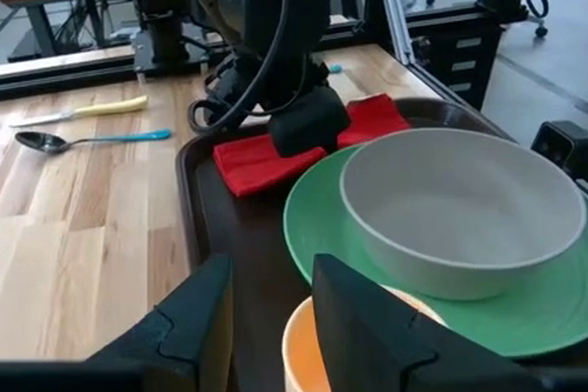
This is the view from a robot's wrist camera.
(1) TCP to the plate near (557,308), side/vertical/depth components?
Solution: right by 8.5 in, down by 4.9 in, forward by 6.8 in
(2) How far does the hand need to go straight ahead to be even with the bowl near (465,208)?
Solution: about 11.1 in
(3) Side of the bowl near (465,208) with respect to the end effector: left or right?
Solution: right
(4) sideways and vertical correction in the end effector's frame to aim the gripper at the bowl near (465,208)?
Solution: right by 7.7 in, down by 3.5 in
